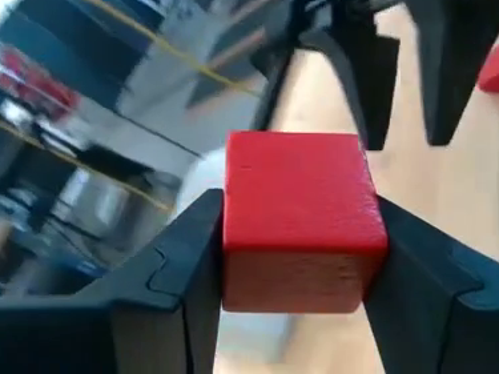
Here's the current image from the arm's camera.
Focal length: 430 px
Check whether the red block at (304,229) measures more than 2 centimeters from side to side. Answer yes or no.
Yes.
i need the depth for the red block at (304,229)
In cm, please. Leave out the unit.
7.9
